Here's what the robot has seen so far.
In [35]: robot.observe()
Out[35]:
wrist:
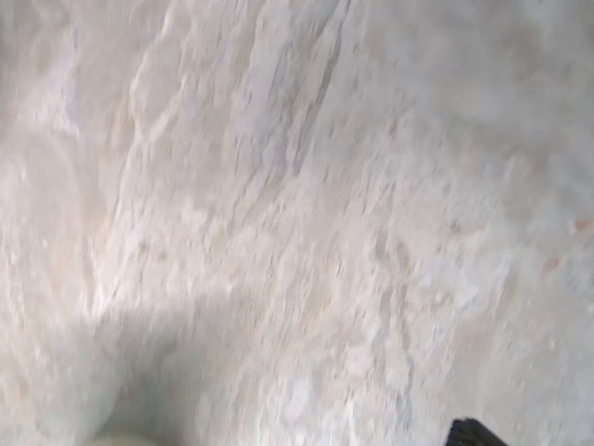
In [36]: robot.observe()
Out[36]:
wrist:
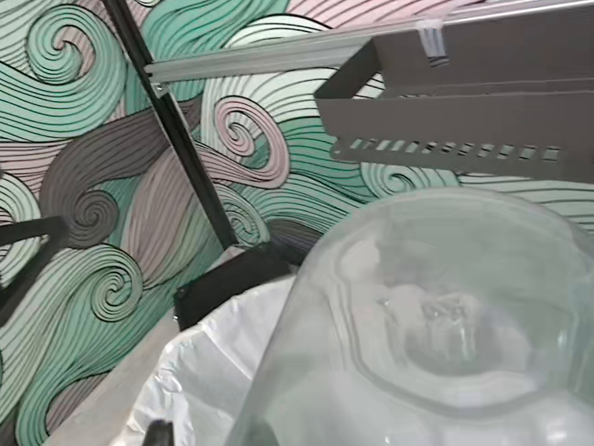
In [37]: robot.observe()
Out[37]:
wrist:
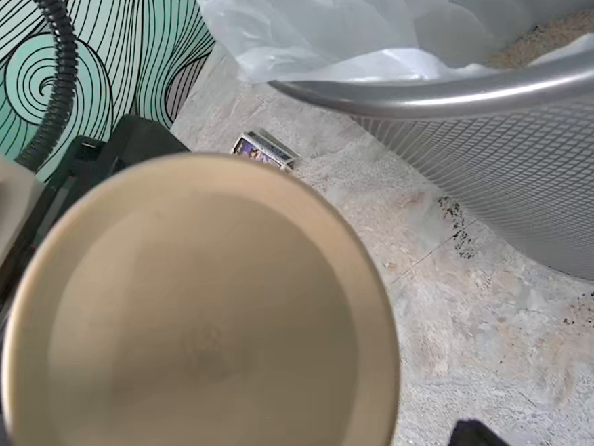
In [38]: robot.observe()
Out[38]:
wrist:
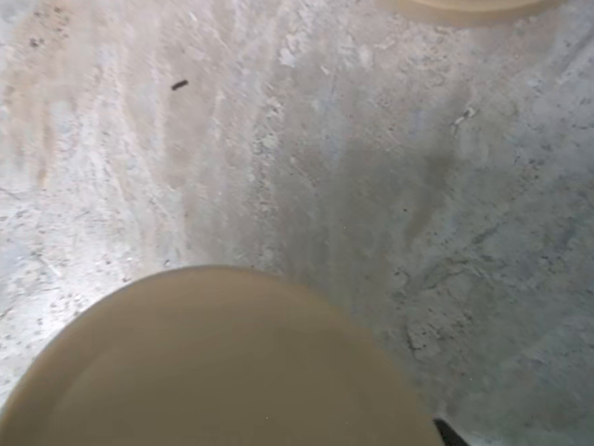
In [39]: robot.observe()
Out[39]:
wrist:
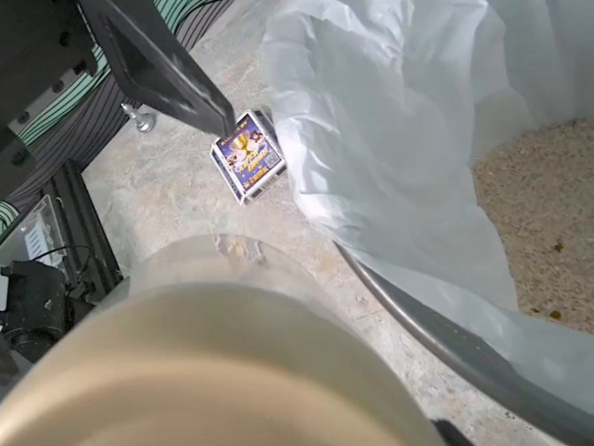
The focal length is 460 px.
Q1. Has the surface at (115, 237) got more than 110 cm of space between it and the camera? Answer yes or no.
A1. No.

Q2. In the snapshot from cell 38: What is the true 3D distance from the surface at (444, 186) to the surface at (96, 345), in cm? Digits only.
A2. 10.6

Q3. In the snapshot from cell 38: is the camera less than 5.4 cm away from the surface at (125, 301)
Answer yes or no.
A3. No.

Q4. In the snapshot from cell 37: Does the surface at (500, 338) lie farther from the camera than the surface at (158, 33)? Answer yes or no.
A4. No.

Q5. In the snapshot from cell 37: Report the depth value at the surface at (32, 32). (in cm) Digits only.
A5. 58.6

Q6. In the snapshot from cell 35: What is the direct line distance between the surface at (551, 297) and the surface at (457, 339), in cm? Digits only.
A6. 5.6

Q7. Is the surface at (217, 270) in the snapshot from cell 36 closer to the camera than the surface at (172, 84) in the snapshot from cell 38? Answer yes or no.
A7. No.

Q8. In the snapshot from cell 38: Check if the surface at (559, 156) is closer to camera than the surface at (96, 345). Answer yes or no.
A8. No.

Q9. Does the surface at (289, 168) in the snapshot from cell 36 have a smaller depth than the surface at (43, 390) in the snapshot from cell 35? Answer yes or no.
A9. No.

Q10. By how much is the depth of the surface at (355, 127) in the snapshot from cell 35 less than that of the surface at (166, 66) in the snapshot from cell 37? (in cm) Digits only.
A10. 44.8

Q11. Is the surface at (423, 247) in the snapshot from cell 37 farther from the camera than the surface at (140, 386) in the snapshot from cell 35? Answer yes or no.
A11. Yes.

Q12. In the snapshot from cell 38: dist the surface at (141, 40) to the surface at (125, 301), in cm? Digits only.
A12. 10.7

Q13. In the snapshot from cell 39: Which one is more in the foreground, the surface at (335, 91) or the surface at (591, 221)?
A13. surface at (335, 91)

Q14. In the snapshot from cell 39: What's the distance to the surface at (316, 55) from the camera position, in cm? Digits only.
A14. 18.7

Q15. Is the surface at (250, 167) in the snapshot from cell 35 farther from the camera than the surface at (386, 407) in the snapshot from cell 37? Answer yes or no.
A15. Yes.

